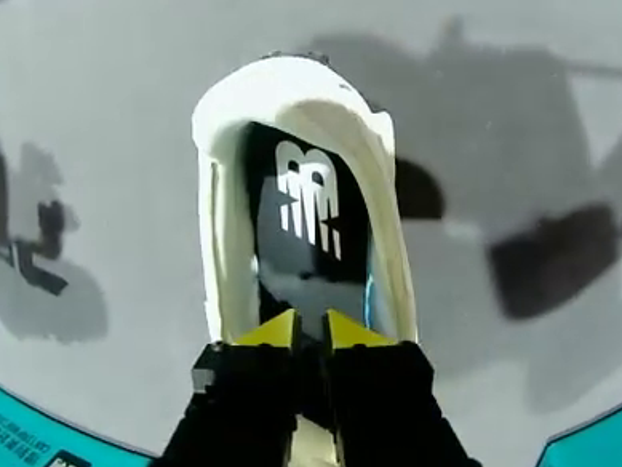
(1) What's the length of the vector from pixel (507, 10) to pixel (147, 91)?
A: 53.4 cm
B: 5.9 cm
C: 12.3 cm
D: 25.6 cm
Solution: D
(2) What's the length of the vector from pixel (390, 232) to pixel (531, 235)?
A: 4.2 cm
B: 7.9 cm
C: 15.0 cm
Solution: C
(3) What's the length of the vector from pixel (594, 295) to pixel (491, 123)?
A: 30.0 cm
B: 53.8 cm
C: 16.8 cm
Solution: C
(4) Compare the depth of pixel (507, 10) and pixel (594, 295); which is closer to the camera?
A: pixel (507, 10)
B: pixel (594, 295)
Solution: A
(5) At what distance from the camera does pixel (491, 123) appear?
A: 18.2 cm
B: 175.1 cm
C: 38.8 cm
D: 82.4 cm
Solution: A
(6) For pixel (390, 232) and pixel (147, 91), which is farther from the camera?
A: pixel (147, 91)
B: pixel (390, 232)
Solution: A
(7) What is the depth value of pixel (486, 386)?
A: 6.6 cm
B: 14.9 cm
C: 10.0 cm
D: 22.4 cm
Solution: D
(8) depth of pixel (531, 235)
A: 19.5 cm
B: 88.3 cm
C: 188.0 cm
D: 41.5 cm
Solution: A
